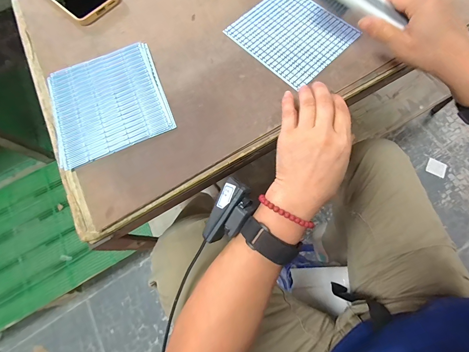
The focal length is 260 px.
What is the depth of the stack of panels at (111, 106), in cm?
35.3
